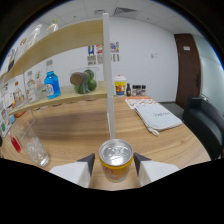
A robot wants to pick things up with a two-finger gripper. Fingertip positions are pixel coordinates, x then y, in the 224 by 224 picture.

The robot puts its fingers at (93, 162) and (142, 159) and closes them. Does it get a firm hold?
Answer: Yes

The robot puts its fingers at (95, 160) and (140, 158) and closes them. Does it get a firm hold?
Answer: Yes

